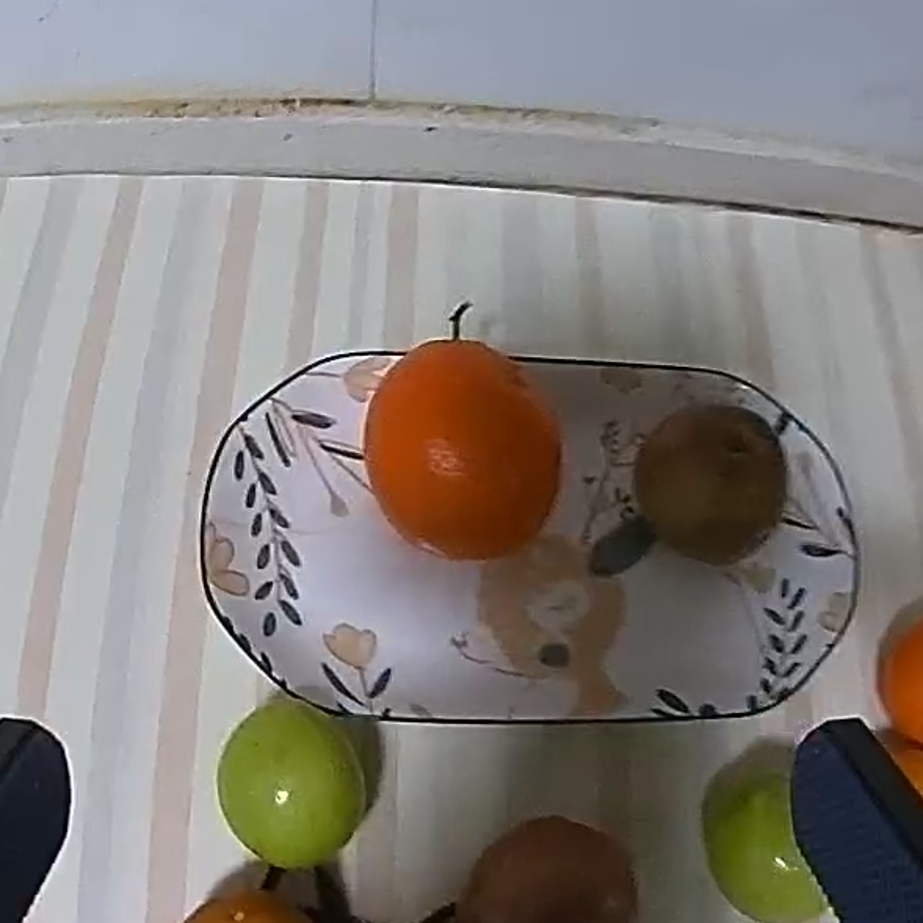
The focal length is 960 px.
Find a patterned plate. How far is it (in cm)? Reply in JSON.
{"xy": [596, 624], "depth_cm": 39.1}
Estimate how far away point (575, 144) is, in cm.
46.7
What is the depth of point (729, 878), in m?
0.325
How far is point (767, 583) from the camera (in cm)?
40.0
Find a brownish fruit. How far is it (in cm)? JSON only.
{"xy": [544, 914], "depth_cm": 29.7}
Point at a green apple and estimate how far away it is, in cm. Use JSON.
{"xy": [292, 779], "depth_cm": 31.9}
